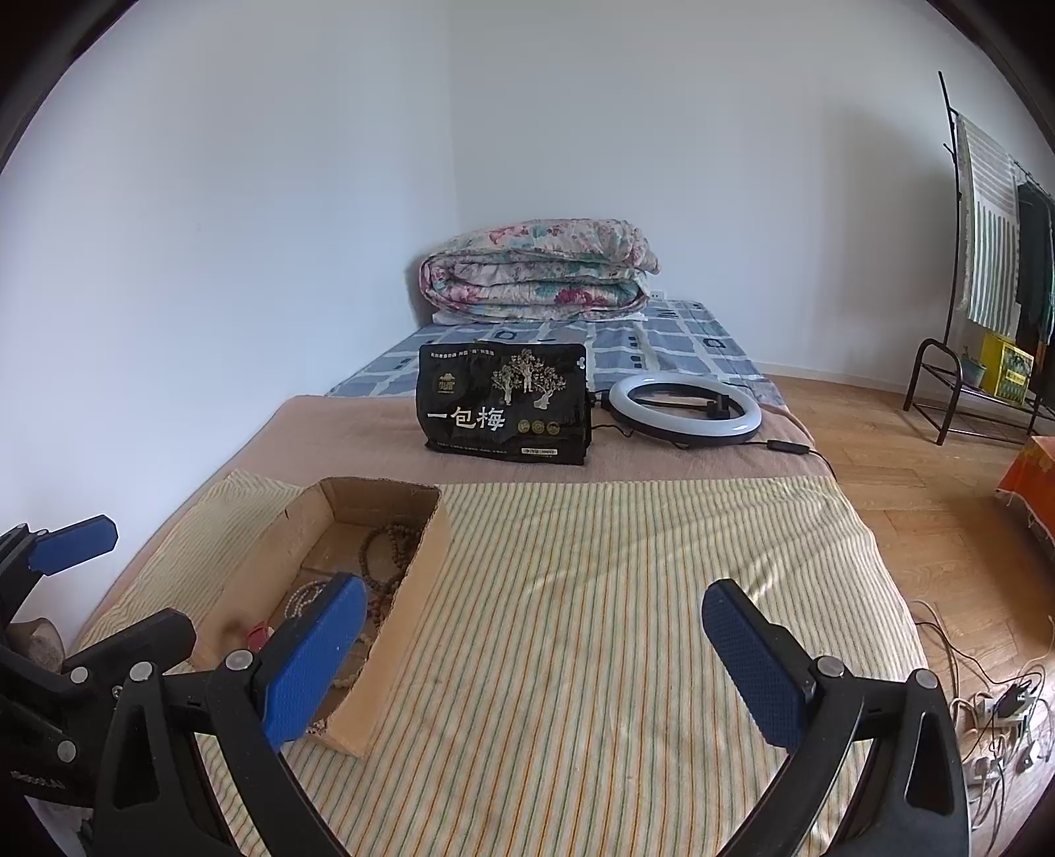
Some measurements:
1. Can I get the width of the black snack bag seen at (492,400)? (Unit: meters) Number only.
0.153
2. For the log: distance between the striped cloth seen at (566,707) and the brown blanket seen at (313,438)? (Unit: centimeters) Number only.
59.8
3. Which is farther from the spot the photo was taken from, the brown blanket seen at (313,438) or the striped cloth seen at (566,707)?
brown blanket
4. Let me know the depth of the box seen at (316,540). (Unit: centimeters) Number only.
41.3
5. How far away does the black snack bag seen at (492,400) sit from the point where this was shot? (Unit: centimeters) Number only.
53.4
